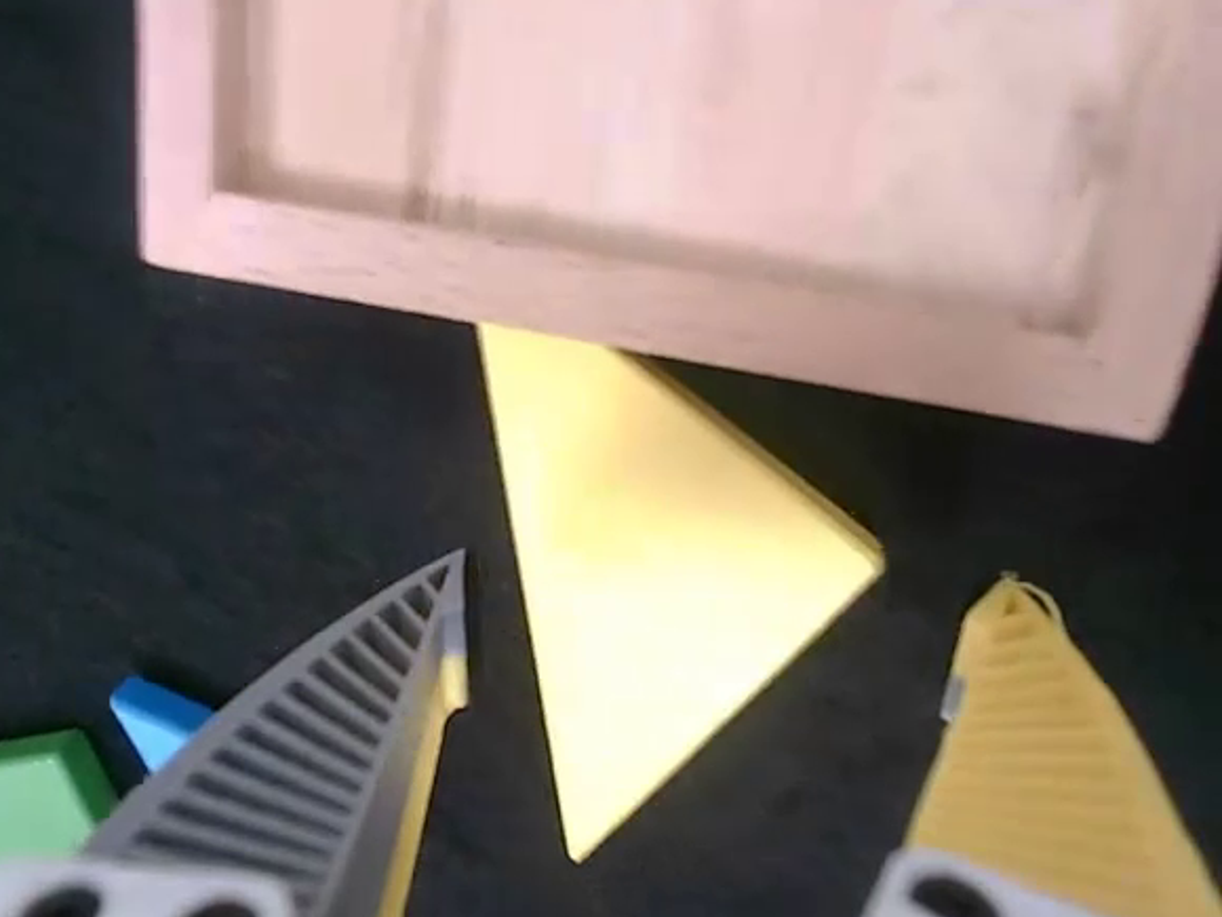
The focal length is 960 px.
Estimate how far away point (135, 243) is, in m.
0.14
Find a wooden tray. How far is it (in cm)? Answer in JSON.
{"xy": [609, 291], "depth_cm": 12.4}
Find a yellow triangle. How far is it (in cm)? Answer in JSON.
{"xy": [652, 551], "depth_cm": 13.3}
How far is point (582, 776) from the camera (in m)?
0.15
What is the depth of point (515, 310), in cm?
12.5
